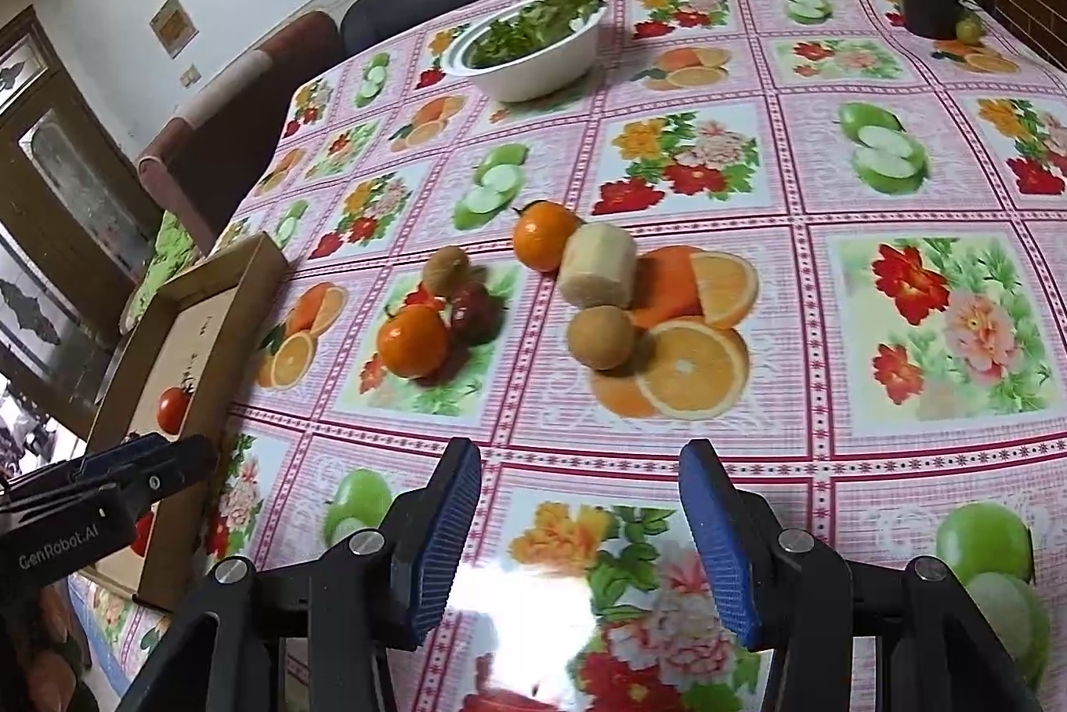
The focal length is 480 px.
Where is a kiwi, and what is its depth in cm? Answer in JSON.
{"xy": [601, 336], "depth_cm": 18.1}
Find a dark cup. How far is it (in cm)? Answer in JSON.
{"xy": [928, 1], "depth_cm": 24.7}
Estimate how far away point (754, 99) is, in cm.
27.6
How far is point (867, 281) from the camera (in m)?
0.18
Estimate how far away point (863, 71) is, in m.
0.26
